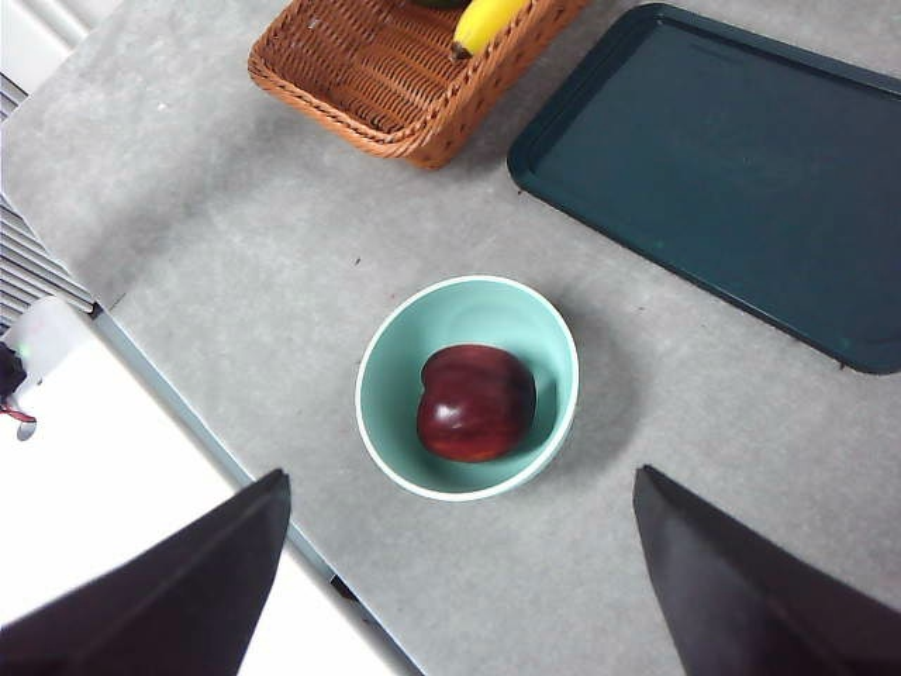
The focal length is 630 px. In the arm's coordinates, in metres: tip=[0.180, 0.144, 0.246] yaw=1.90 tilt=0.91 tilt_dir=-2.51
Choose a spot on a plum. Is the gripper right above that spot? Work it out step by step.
Plum: at (475, 403)
Where the gripper would land: (621, 602)
Error right in the image ≈ -0.056 m
Error up in the image ≈ 0.088 m
Image right, in the arm's axes = (cos(yaw), sin(yaw)) = (cos(1.90), sin(1.90)) = (-0.323, 0.946)
Image up, in the arm's axes = (-sin(yaw), cos(yaw)) = (-0.946, -0.323)
Move = error right · image right + error up · image up = -0.056 · (-0.323, 0.946) + 0.088 · (-0.946, -0.323) = (-0.065, -0.081) m
Target = tip + move = (0.180, 0.144) + (-0.065, -0.081) = (0.115, 0.063) m
Distance to move = √((-0.065)² + (-0.081)²) = 0.104 m
Lined up (within 0.02 m)? 0.104 ≥ 0.02, so no
